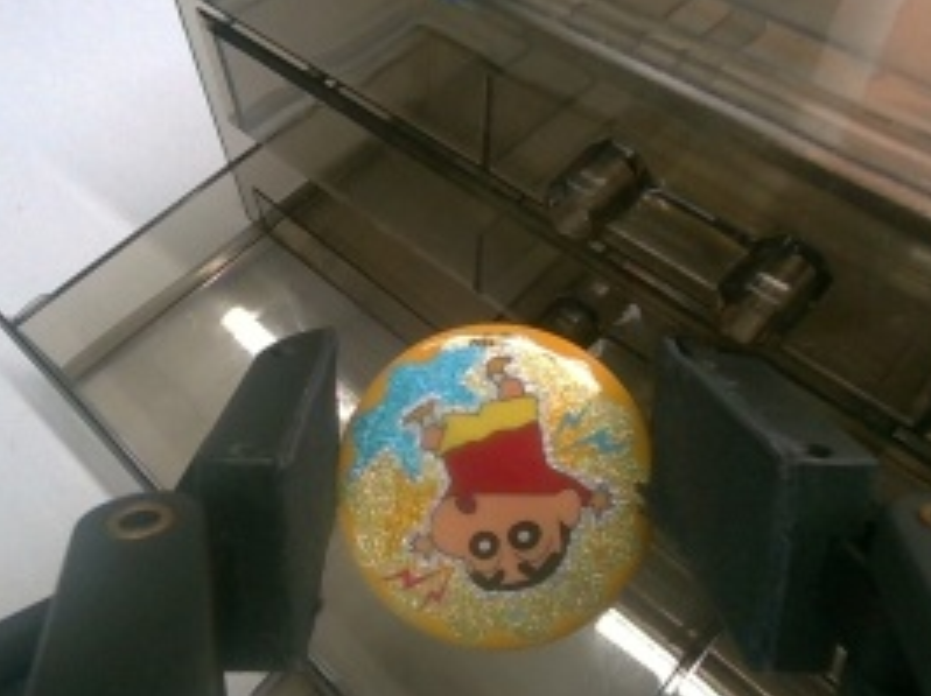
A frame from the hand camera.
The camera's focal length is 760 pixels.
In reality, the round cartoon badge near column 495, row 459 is 0.034 meters wide.
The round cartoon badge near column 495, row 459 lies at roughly 0.086 meters from the camera.
